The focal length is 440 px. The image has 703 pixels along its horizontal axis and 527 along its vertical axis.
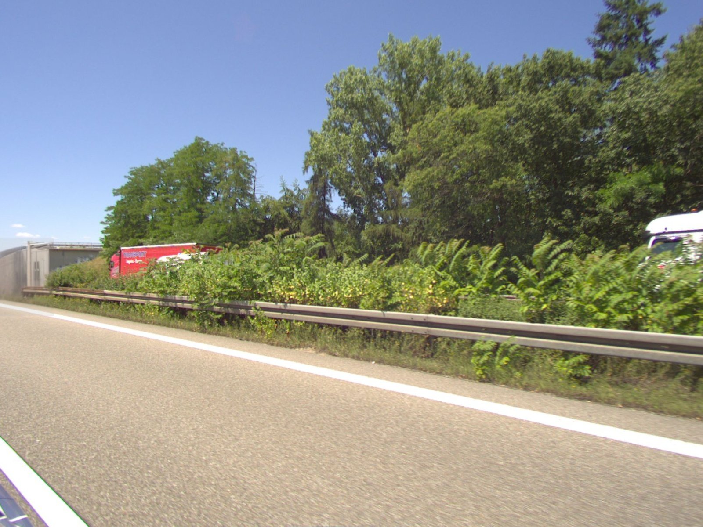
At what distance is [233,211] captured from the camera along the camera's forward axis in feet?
178

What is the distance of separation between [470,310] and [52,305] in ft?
53.0

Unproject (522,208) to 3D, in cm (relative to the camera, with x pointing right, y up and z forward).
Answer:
(1260, 393, 3310)

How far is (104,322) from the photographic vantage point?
39.1 feet

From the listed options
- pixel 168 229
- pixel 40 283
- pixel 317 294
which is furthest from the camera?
pixel 168 229

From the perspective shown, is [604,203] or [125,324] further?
[604,203]

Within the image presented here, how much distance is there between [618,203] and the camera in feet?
85.3

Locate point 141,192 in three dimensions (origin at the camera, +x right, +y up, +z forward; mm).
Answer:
(-31337, 10340, 63847)

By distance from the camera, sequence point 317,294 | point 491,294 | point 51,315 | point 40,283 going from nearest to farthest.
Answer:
point 491,294, point 317,294, point 51,315, point 40,283

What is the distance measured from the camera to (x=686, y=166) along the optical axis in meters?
27.6

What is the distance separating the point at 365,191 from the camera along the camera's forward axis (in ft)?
170

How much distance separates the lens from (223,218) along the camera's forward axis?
54.2m

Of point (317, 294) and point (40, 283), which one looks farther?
point (40, 283)

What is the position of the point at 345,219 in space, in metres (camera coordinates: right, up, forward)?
(-0.91, 5.70, 59.08)

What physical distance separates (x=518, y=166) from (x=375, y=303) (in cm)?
2500

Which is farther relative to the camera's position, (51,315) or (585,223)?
(585,223)

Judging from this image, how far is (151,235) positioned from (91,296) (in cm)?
4808

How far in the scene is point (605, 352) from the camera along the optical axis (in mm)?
5194

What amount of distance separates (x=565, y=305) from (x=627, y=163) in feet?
85.4

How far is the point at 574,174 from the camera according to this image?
101 feet

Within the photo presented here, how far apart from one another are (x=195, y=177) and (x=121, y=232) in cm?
1655

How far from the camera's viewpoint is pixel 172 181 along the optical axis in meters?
61.7

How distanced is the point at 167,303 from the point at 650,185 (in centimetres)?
2721
